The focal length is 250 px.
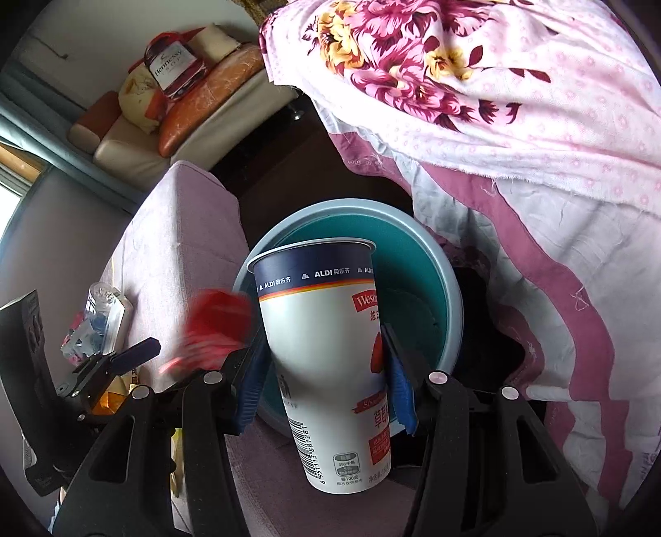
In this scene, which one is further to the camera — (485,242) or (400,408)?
(485,242)

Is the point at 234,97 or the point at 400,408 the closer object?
the point at 400,408

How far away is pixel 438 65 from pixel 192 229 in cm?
33.4

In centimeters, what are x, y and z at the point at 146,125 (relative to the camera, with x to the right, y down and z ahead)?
(-94.1, -74.1, 92.6)

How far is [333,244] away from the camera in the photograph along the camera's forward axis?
0.092 metres

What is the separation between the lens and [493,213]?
19.6cm

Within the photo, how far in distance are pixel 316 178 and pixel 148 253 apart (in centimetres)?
72.8

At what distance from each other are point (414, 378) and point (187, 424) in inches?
2.89

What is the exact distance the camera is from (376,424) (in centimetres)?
9.1

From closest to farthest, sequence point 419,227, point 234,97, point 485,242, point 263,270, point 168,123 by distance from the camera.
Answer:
point 263,270 → point 419,227 → point 485,242 → point 234,97 → point 168,123

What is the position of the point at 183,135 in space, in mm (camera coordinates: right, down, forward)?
(-598, -551, 836)

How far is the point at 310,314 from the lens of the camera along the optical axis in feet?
0.292

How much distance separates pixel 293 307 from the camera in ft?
0.297

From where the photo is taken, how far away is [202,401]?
63mm

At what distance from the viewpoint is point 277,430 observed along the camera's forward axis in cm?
19.5

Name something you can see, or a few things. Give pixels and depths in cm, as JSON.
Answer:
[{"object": "tall white paper cup", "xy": [326, 351], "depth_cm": 8.7}]

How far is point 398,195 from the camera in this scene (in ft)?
2.412

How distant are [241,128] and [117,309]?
3.118ft
